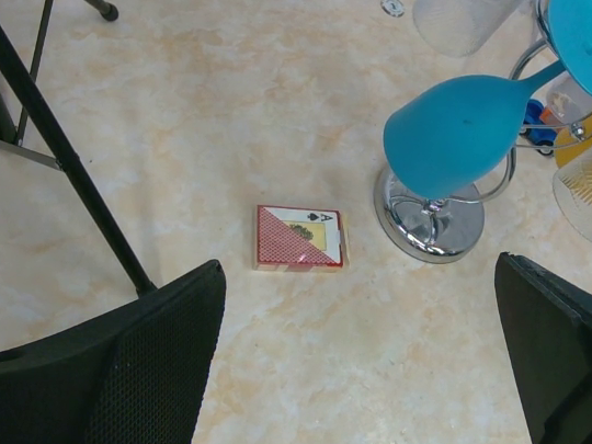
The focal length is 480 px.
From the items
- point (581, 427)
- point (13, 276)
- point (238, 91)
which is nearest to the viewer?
point (581, 427)

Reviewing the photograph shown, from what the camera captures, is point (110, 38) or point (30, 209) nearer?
point (30, 209)

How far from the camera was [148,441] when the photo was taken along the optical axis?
0.101m

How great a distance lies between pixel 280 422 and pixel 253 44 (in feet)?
1.479

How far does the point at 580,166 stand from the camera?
313 millimetres

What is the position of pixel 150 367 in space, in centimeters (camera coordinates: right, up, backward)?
(-2.8, -2.9, -10.1)

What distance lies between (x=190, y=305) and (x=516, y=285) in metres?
0.086

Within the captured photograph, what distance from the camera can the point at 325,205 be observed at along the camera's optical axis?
21.51 inches

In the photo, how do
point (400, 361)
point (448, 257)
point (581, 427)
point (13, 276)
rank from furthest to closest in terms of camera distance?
point (448, 257) > point (400, 361) > point (13, 276) > point (581, 427)

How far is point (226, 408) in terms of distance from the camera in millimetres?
438

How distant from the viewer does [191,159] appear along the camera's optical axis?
0.531m

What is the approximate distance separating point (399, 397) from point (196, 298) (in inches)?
15.95

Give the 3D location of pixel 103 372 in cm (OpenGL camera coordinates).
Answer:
(-3.1, -2.5, -8.4)

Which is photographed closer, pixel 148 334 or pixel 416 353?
pixel 148 334

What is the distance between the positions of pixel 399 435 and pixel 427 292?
15.5 cm

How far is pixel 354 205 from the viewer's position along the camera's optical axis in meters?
0.556

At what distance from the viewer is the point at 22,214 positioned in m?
0.468

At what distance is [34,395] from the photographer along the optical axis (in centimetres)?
6.8

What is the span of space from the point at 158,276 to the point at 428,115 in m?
0.294

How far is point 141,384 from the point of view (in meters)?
0.097

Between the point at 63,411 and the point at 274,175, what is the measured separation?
0.479 m

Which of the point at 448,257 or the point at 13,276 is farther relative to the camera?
the point at 448,257

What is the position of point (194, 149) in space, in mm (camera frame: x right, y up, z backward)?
(-108, 80, -537)
